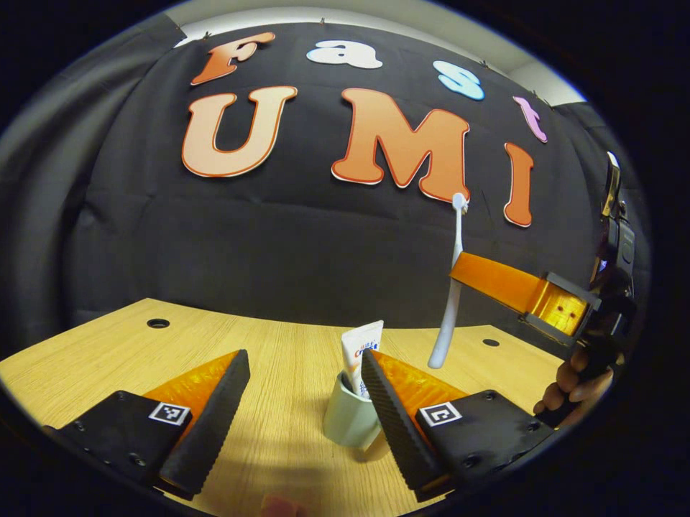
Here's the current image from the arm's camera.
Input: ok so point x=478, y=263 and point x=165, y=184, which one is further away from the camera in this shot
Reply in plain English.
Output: Comparing point x=478, y=263 with point x=165, y=184, the object at greater depth is point x=165, y=184.
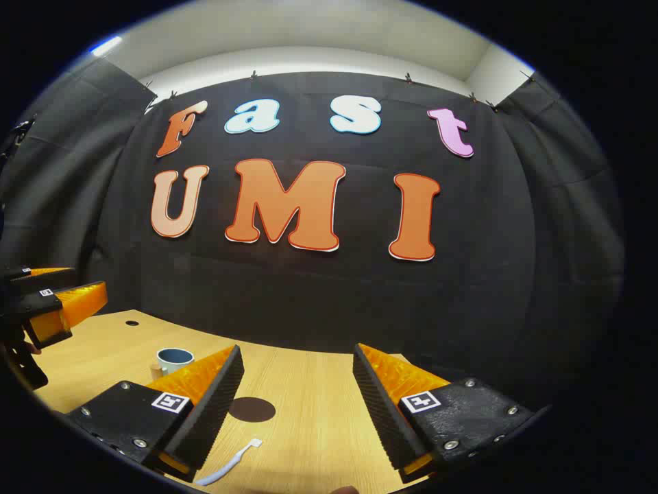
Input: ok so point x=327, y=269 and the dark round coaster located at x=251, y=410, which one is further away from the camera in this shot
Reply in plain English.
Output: Comparing point x=327, y=269 with the dark round coaster located at x=251, y=410, the object at greater depth is point x=327, y=269.
